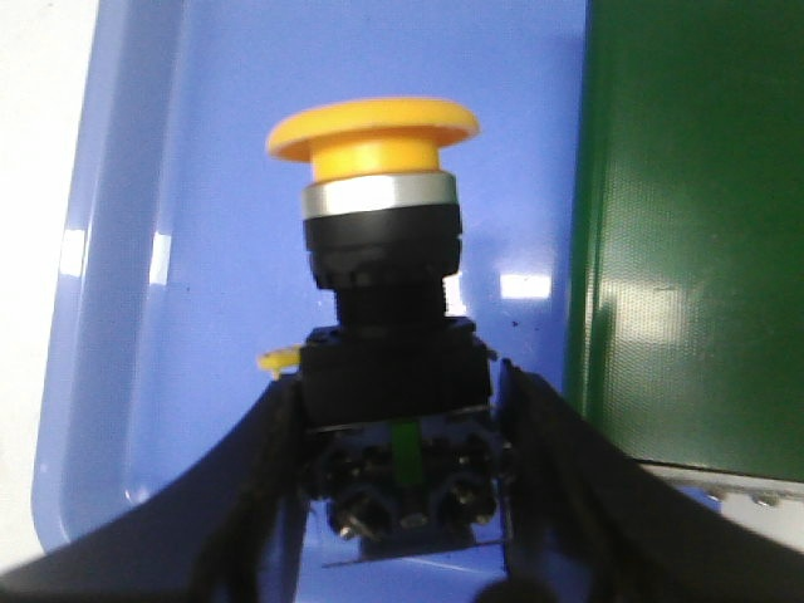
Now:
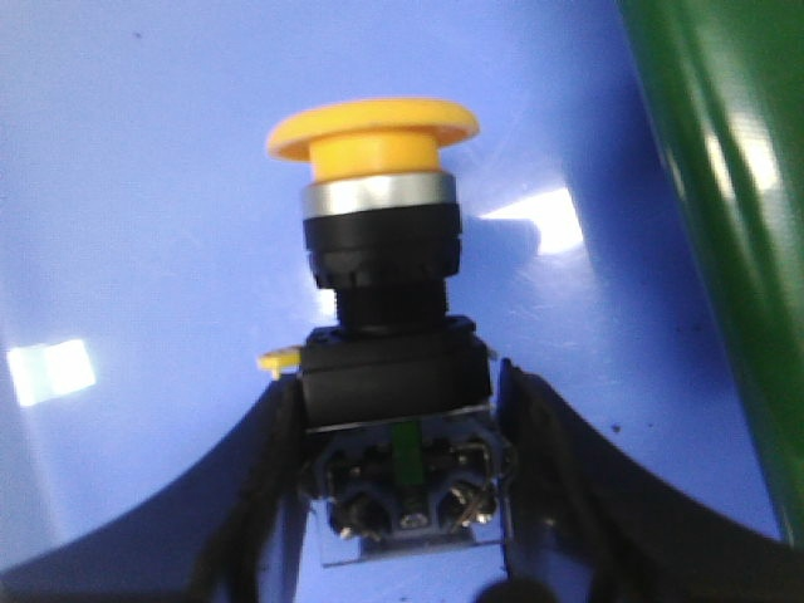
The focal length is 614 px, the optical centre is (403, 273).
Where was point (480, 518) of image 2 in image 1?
moved
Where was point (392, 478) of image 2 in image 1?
moved
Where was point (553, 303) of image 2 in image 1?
[511, 236]
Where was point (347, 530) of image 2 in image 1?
moved
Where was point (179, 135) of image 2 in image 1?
[325, 46]
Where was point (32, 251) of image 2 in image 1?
[204, 83]
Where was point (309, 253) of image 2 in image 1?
on the gripper
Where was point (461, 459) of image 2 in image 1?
moved
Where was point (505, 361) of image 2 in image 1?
on the gripper
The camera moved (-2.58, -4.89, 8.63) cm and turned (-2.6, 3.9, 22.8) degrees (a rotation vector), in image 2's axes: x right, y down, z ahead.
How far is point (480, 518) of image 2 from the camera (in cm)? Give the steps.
In image 1: it moved, so can't triangulate
Estimated depth ~ 11.0 cm
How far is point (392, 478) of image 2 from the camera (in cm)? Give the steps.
In image 1: it moved, so can't triangulate
Estimated depth ~ 10.9 cm
